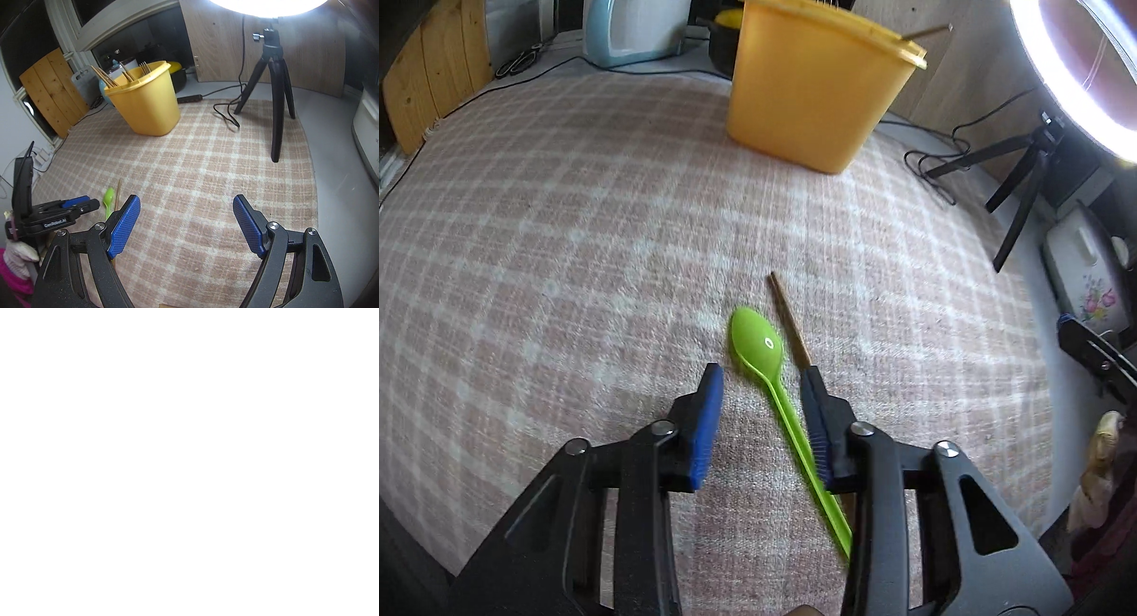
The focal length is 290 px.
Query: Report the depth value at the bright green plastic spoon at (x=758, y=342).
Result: approximately 0.148 meters
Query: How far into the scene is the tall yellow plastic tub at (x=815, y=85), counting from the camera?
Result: approximately 0.163 meters
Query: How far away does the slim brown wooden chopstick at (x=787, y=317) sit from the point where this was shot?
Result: approximately 0.168 meters
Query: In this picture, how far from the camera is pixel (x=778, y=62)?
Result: approximately 0.151 meters
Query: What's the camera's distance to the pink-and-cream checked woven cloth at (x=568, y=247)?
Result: approximately 0.152 meters
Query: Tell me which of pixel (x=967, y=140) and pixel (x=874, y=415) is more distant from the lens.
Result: pixel (x=967, y=140)
